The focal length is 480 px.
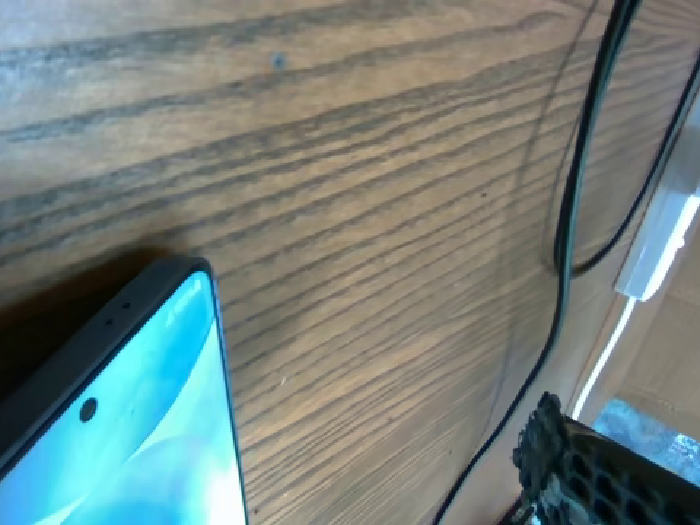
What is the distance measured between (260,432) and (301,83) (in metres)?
0.101

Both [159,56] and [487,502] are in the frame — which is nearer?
[159,56]

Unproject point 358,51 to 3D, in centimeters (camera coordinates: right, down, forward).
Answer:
(0.2, -5.0, 11.2)

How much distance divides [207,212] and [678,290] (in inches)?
34.79

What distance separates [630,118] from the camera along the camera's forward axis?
0.933 feet

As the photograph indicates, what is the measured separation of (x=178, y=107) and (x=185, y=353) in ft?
0.153

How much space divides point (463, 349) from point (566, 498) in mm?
153

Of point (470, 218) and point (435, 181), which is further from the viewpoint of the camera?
point (470, 218)

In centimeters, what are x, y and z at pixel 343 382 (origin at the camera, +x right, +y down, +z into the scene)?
(-0.3, 4.2, 16.8)

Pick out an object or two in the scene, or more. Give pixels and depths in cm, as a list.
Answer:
- white power strip (691, 162): 38.7 cm

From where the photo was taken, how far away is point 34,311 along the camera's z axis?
0.079 meters

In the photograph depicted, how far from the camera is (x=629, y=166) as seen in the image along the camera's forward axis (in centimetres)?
32.4

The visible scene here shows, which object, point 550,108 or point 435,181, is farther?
point 550,108

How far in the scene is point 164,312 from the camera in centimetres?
8.2

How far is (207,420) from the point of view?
102 millimetres

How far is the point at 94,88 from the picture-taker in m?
0.073

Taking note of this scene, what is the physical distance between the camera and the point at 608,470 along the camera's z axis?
0.244 feet

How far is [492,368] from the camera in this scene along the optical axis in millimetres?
286
